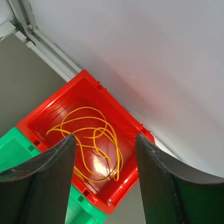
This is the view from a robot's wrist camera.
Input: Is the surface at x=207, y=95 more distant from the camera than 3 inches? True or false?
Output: true
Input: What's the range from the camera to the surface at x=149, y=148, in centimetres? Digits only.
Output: 11.0
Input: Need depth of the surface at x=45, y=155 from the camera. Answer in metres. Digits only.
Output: 0.097
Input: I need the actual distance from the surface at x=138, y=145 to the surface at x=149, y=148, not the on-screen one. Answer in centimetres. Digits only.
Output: 2.3
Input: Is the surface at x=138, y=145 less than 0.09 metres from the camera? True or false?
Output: false
